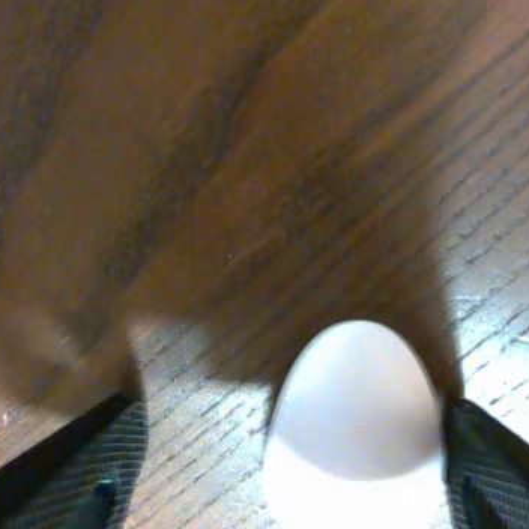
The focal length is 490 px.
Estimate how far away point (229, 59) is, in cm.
7.5
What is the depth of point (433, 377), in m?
0.093
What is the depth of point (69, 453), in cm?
7.2
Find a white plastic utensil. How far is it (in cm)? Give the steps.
Pixel: (352, 453)
Opposite edges: (271, 425), (440, 423)
Size in pixels = √((440 − 271)² + (425 − 423)²) = 169 px
Real size ≈ 3.3 cm
Distance from the camera = focal length × real size / size in pixels = 490 × 3.3 / 169 = 9.6 cm
